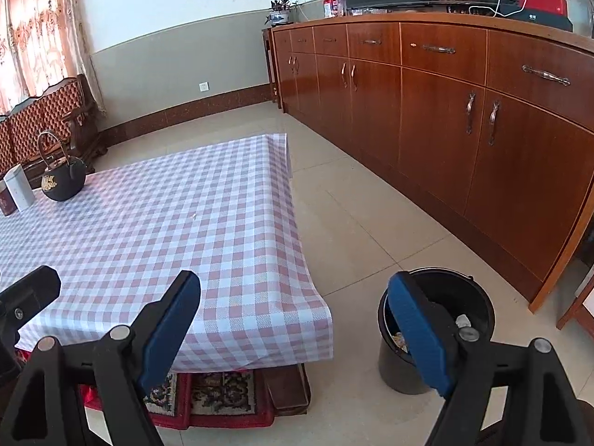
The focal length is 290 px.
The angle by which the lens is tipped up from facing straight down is 52 deg.
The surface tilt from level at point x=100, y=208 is 0 deg.
